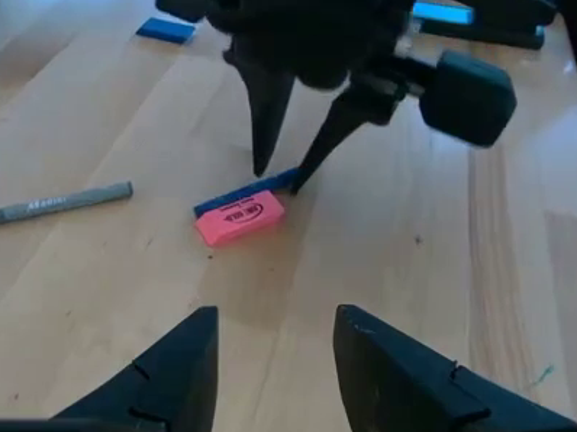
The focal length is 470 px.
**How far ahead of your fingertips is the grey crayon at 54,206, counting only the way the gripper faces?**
Around 17.8 cm forward.

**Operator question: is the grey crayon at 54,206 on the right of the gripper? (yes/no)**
No

